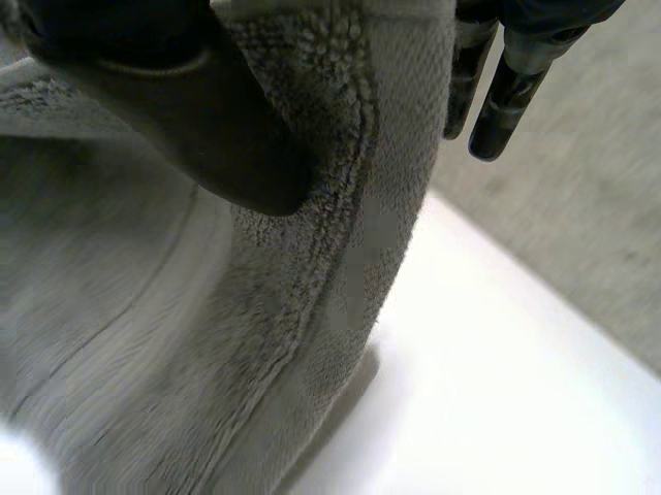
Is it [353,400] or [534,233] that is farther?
[534,233]

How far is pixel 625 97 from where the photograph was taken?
1.721 feet

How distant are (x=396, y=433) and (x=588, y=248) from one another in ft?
1.384

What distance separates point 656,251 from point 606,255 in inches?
2.16

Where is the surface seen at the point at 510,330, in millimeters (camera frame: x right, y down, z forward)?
(227, 107, 499)

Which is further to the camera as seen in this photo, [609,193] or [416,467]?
[609,193]

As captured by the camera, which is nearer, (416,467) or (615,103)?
(416,467)

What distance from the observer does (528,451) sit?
1.255 feet

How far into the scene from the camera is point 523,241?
0.634 m

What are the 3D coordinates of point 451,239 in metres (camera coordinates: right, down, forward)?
(0.184, -0.006, 0.599)

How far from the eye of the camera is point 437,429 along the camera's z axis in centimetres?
36.9

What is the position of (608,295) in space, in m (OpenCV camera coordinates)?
(0.403, 0.074, 0.577)

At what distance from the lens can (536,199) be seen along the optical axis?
0.610 meters

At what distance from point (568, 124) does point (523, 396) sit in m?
0.383

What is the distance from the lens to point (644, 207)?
0.533 meters

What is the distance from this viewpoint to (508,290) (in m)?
0.564

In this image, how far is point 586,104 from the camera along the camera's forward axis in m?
0.551

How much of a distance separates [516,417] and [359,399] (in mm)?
171

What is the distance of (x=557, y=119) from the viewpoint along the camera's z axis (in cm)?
57.5

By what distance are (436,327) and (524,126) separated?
0.352 m

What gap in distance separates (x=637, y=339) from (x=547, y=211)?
0.705ft
